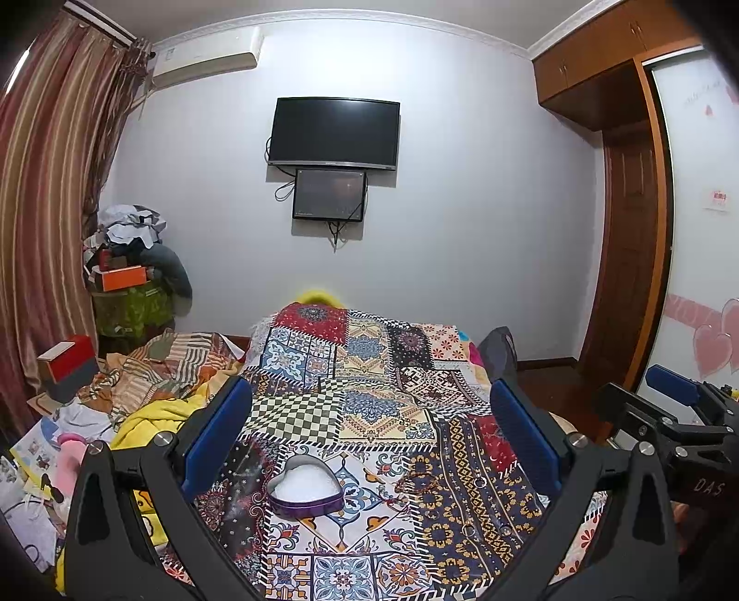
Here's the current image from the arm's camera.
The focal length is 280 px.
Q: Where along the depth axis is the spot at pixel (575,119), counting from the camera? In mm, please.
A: 1455
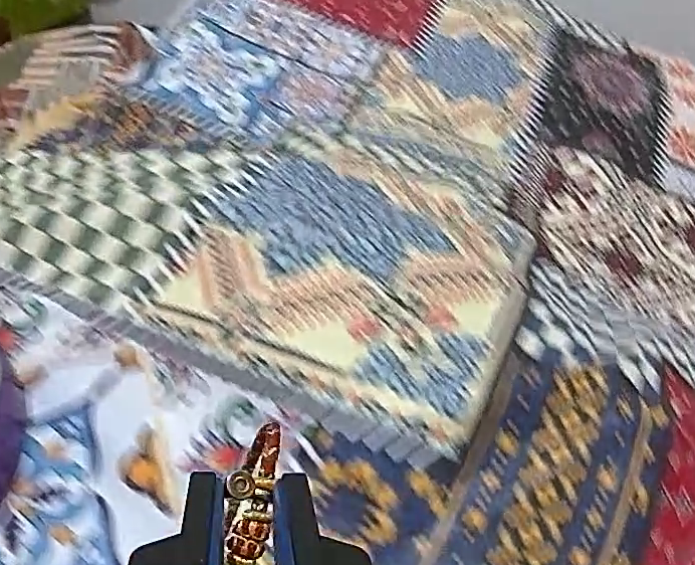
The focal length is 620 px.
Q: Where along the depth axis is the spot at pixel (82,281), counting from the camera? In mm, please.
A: 309
